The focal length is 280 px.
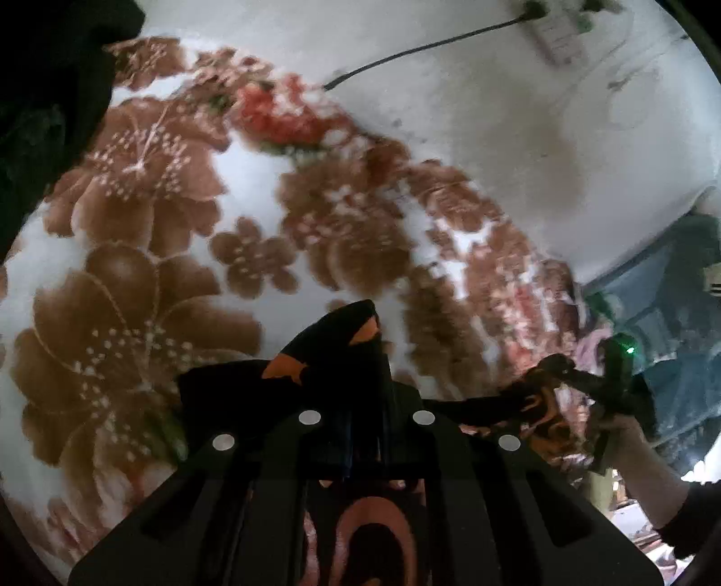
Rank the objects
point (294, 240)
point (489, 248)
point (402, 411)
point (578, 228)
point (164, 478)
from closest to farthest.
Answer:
point (402, 411) < point (164, 478) < point (294, 240) < point (489, 248) < point (578, 228)

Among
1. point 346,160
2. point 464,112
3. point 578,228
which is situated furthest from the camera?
point 578,228

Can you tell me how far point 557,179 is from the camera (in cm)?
53.3

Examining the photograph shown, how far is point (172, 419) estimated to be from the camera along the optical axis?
0.133 metres

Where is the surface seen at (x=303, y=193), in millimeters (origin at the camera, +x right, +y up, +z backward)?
(-68, 117, -288)

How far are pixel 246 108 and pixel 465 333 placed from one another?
1.473 feet

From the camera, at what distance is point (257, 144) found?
0.843ft

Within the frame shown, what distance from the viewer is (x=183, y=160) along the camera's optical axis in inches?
7.83

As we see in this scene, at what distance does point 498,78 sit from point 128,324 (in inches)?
23.56

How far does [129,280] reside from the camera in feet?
0.483

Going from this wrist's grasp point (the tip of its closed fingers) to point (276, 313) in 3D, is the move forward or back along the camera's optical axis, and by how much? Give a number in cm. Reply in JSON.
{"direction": "forward", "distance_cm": 9.4}

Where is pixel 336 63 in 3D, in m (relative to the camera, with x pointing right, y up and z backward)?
(-0.044, 0.364, -0.314)

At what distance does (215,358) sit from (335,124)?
0.346m

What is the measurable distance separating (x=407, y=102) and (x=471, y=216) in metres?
0.262

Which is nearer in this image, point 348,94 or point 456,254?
point 348,94

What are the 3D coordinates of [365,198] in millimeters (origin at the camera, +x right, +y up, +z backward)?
(1, 136, -362)

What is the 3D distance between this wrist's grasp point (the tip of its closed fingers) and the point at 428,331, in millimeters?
241

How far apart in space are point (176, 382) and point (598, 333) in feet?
4.502

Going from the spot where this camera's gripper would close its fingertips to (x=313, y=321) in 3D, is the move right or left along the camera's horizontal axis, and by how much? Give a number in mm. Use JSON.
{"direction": "left", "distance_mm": 46}

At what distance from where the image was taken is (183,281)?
17.9 cm

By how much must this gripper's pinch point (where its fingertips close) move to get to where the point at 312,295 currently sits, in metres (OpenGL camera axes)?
(-0.050, 0.038, -0.129)

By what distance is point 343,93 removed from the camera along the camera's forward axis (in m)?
0.363

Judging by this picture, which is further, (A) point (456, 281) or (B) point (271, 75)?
(A) point (456, 281)

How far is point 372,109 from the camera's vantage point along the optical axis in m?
0.396

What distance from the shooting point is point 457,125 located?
0.429 meters

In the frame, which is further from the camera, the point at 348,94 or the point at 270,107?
the point at 348,94

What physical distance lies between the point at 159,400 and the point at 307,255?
193 millimetres
